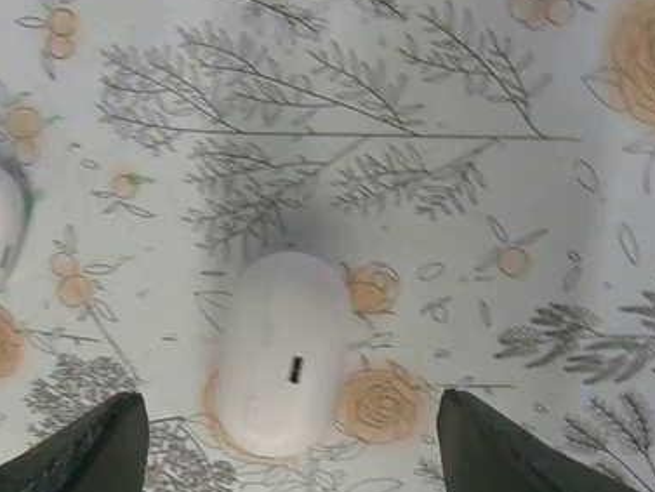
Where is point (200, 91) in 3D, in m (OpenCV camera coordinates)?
(-0.042, -0.051, 0.252)

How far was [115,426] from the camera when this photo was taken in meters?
0.120

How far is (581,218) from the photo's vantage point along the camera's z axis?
0.237 meters

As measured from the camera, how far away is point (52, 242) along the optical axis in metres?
0.265

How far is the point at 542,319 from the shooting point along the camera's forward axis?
24.2cm

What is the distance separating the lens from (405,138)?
24.3 centimetres

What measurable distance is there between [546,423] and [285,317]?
0.305 ft

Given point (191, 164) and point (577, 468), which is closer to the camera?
point (577, 468)

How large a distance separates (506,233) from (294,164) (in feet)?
0.235

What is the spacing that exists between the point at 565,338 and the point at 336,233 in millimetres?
81

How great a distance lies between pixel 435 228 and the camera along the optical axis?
0.801 feet

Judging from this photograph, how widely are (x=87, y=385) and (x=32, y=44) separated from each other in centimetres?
12.0

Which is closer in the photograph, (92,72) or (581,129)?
(581,129)

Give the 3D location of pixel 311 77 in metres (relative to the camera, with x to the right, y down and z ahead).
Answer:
(-0.005, -0.053, 0.246)

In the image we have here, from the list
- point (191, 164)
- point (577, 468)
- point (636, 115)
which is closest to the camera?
point (577, 468)

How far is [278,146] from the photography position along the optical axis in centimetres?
25.0

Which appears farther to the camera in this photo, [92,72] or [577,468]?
[92,72]

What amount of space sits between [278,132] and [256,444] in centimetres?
10.1

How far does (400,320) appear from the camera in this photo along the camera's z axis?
0.815 feet

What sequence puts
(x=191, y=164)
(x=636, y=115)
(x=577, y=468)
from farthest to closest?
(x=191, y=164)
(x=636, y=115)
(x=577, y=468)

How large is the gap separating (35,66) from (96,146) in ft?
0.113

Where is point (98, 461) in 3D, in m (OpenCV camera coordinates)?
(-0.035, 0.033, 0.110)

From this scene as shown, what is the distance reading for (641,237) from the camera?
0.235 metres
